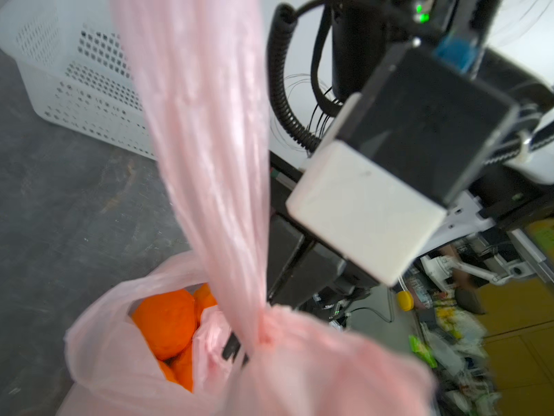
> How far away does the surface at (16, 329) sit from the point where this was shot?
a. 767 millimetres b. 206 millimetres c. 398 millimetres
b. 206 millimetres
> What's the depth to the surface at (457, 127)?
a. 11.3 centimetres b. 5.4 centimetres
b. 5.4 centimetres
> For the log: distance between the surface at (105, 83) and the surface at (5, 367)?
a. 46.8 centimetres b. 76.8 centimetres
a. 46.8 centimetres
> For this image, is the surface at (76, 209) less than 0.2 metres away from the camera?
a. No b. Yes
a. No
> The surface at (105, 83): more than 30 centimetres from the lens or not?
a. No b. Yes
b. Yes
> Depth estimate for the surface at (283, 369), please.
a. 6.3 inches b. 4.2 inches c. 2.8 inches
c. 2.8 inches
